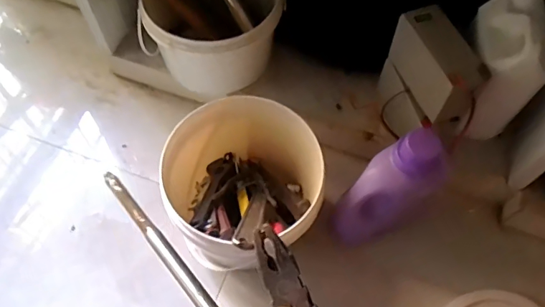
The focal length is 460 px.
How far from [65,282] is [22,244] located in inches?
4.18

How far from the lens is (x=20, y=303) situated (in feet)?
2.44

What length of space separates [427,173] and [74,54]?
32.01 inches

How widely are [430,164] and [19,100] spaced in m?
1.86

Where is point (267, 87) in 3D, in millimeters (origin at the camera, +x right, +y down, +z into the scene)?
(-10, -122, 856)

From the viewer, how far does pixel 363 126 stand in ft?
2.73

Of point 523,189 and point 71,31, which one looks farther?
point 71,31

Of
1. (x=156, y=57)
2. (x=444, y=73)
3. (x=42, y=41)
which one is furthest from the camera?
(x=42, y=41)

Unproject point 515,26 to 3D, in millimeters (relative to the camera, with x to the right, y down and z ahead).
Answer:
(333, -173, 634)

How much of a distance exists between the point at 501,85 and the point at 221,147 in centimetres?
44.8

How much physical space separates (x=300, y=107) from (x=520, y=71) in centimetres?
35.2

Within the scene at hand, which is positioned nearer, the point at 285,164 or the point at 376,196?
the point at 376,196

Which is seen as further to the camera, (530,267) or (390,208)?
(530,267)

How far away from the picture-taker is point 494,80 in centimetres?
66.3

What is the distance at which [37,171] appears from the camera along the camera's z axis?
875 millimetres

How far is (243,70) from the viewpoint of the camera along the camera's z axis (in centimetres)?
81.2

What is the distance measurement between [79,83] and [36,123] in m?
1.51

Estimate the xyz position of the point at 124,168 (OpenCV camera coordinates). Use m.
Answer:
(-0.278, 0.029, 0.870)

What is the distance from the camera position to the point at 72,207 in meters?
0.84

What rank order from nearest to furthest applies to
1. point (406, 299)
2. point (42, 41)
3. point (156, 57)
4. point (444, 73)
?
point (444, 73)
point (406, 299)
point (156, 57)
point (42, 41)

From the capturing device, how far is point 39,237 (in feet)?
2.64

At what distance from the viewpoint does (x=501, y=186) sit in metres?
0.79

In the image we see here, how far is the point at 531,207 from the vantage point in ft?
2.56
